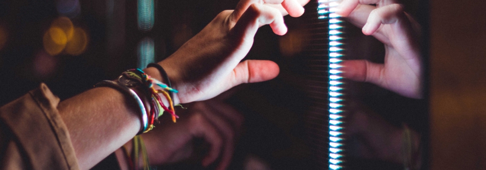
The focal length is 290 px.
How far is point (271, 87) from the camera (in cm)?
33.5
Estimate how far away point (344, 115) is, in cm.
28.4
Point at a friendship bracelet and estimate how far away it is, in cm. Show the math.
Pixel: (134, 97)
Edges: (109, 80), (148, 125)
Size in the image = sqrt((148 - 109)^2 + (125 - 80)^2) = 60 px
Physical size ≈ 6.3 cm
Distance from the camera = focal length * physical size / size in the image = 290 * 6.3 / 60 = 30.4 cm
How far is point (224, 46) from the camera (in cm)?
31.3
